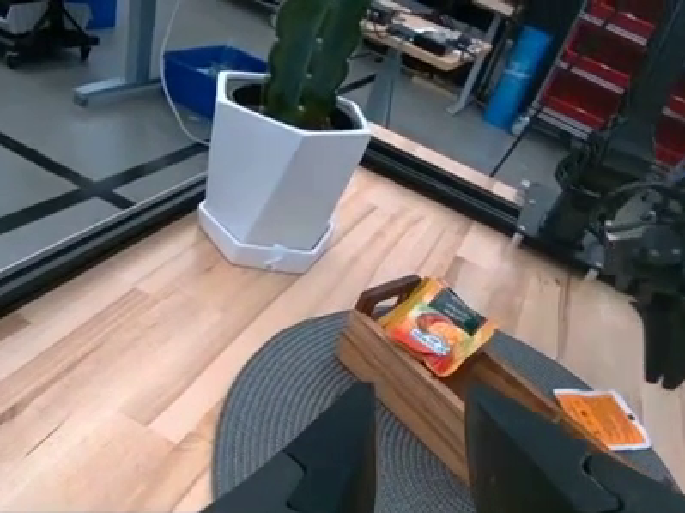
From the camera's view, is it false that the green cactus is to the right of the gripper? yes
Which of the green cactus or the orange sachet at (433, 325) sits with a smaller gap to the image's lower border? the orange sachet
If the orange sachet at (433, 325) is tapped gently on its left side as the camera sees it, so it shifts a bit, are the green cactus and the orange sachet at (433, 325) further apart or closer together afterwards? further apart
